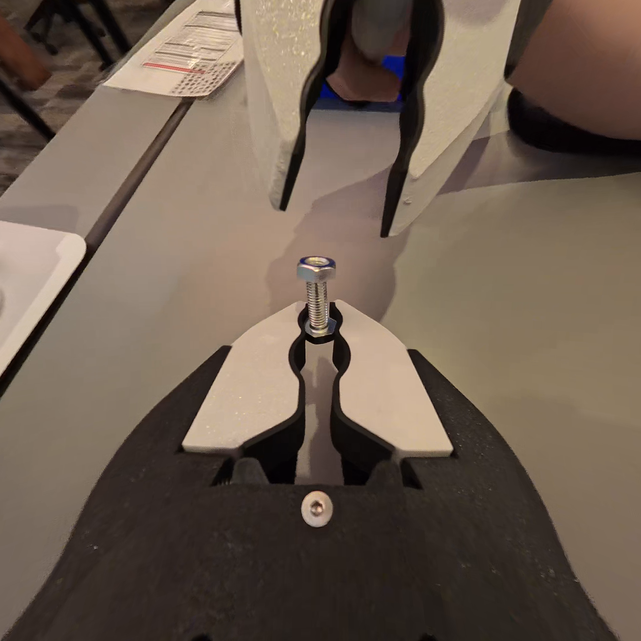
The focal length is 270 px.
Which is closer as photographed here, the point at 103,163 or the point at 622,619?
the point at 622,619

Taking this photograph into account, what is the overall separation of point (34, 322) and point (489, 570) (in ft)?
1.155

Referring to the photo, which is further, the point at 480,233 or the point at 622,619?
the point at 480,233

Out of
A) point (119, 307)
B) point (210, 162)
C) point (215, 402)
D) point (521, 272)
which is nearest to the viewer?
point (215, 402)

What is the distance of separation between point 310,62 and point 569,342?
9.15 inches

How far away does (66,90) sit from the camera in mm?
1909

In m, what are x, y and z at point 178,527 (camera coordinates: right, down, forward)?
(-0.025, 0.036, 0.047)

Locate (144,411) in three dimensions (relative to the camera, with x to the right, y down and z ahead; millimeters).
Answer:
(-135, 69, 205)

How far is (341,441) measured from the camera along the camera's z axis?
0.240 ft

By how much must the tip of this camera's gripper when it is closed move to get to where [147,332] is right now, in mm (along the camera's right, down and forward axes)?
(-149, 18, 88)

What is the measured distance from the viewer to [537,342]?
195 mm

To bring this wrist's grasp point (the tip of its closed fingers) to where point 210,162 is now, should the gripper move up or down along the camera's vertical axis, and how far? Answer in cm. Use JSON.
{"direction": "up", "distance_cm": 17.7}

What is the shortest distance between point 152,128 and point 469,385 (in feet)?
1.545

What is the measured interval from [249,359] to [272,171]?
6.2 centimetres

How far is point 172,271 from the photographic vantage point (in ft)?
0.839

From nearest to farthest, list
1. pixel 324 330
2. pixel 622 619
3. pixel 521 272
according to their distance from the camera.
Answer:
pixel 324 330, pixel 622 619, pixel 521 272

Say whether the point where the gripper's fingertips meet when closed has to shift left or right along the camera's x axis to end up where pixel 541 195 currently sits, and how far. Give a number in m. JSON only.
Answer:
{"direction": "right", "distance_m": 0.203}

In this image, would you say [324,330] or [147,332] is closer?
[324,330]

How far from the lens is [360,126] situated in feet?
1.022

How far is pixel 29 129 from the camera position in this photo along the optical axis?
5.780ft

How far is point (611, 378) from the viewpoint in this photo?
181 millimetres

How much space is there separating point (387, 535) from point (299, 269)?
0.248 feet

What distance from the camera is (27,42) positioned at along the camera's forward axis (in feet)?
7.432

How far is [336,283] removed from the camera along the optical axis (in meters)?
0.232

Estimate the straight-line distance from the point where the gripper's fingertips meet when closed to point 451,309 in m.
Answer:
0.124

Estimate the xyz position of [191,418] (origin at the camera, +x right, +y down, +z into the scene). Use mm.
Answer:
(-33, 25, 70)

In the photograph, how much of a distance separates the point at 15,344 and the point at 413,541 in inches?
13.49
